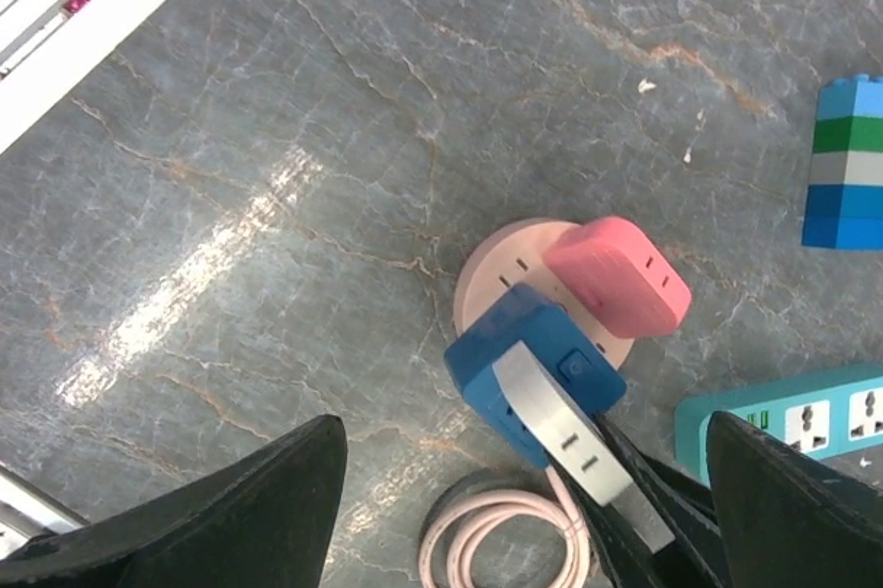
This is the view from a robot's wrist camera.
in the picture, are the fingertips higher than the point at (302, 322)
no
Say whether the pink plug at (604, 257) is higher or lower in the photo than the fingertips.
higher
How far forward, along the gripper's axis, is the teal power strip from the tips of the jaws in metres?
about 0.145 metres
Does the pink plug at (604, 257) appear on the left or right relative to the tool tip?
right
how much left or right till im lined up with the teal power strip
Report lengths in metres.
0.198 metres right
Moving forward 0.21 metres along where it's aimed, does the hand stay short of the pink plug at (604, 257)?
no
